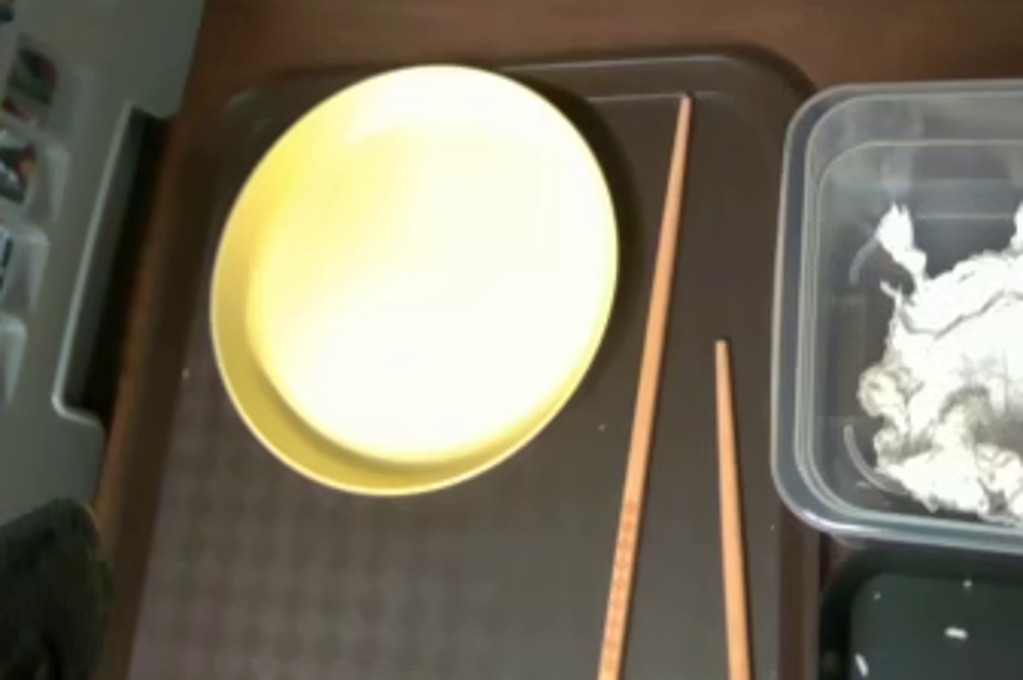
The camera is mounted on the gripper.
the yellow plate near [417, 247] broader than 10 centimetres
Yes

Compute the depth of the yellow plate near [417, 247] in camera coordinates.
435 millimetres

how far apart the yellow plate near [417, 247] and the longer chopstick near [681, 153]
123 millimetres

